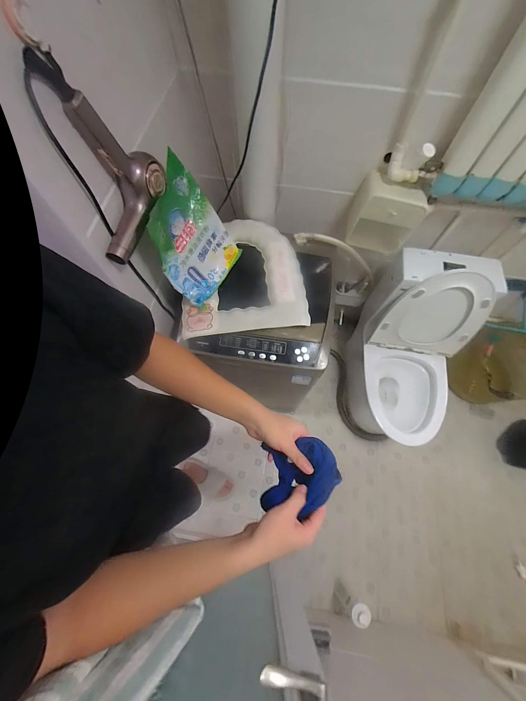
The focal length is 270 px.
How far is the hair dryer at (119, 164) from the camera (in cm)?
46.1
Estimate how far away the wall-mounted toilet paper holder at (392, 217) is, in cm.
91.0
